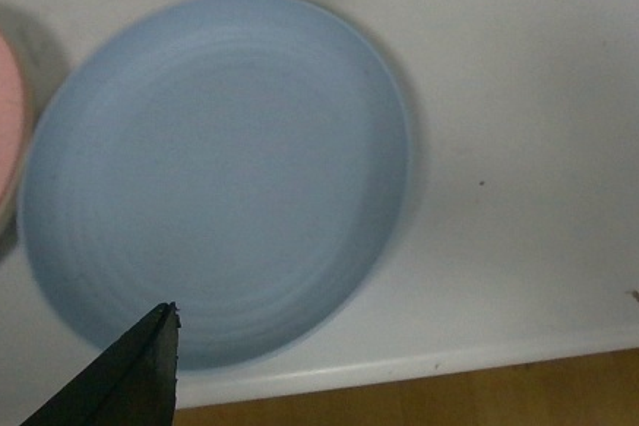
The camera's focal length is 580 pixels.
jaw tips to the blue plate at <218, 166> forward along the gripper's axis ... 0.222 m.
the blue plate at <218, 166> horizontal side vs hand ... Left.
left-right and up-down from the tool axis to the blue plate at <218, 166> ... 0.082 m to the left, then 0.096 m down.
